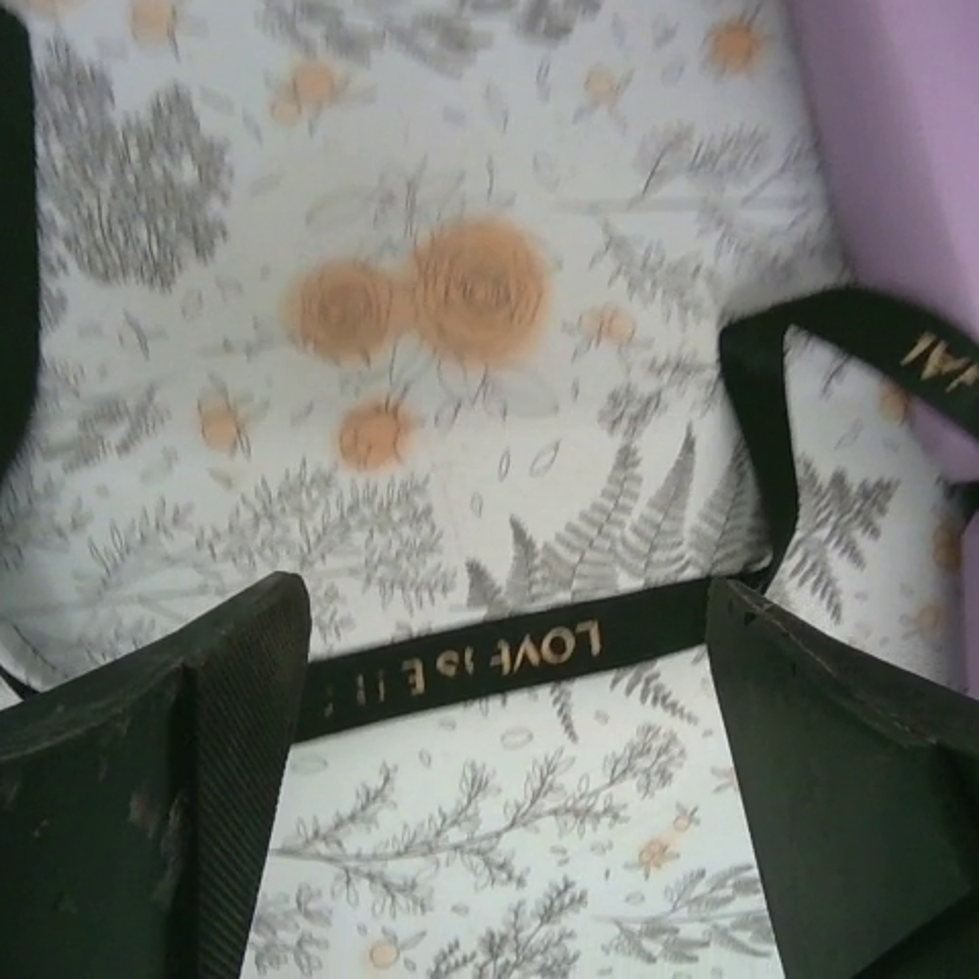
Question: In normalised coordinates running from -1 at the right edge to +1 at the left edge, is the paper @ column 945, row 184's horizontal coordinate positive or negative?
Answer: negative

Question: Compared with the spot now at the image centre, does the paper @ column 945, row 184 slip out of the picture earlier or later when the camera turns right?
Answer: later

